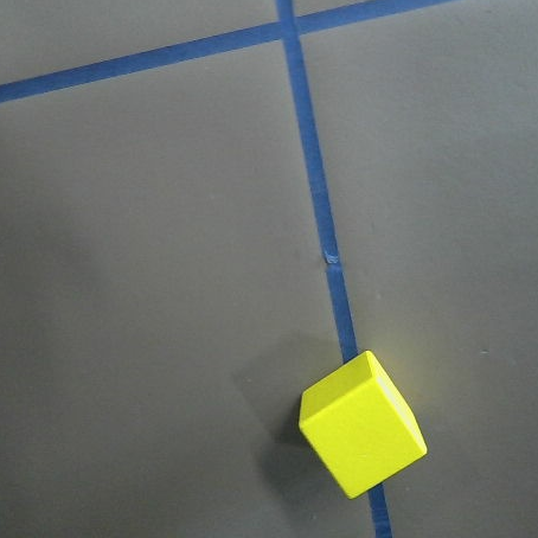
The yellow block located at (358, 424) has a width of 5.2 cm.
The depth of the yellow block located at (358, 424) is 28.1 cm.
